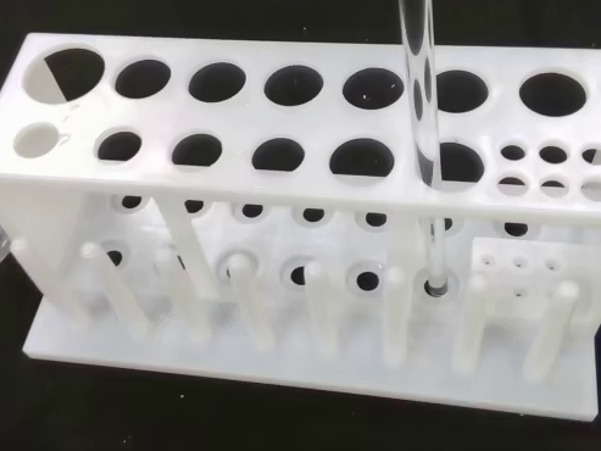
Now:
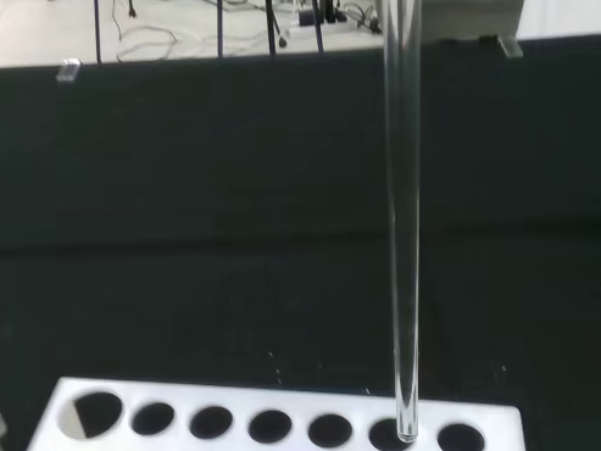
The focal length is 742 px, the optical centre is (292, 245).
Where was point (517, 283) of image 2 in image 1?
out of view
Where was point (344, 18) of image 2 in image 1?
out of view
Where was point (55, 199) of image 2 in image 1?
out of view
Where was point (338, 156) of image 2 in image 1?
out of view
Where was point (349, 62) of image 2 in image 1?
out of view
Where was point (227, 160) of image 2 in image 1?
out of view
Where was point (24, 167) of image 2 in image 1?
out of view
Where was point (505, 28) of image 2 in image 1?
out of view
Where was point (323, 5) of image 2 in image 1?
out of view
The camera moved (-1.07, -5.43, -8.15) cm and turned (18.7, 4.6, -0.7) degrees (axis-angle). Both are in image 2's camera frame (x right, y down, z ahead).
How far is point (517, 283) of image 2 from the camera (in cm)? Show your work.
Match in image 1: out of view, so can't triangulate
Depth by eye ≈ 54.7 cm
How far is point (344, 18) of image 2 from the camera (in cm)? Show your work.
Match in image 1: out of view, so can't triangulate
Depth by eye ≈ 263.6 cm
